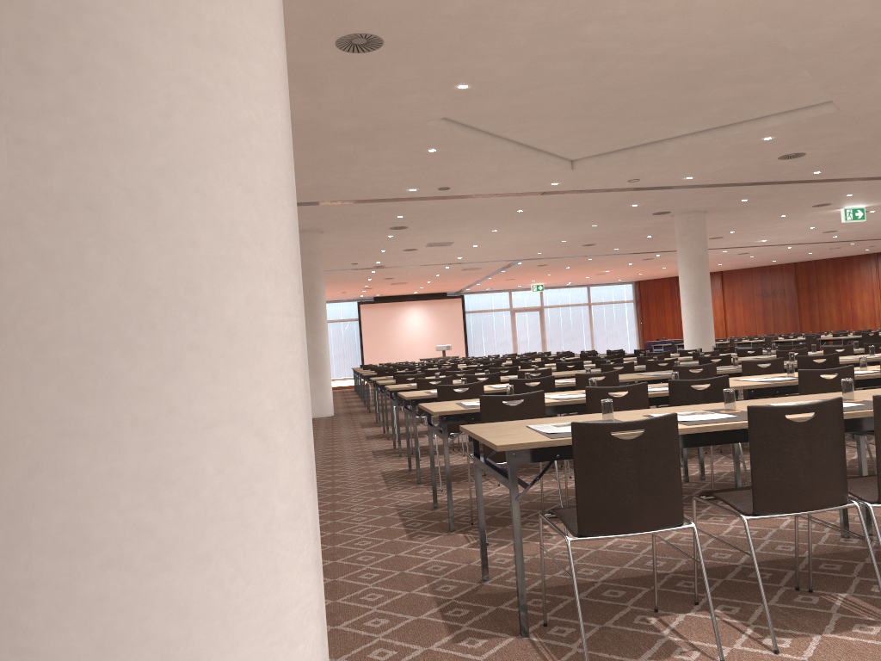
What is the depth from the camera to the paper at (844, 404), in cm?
386.5
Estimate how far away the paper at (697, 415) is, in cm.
376.7
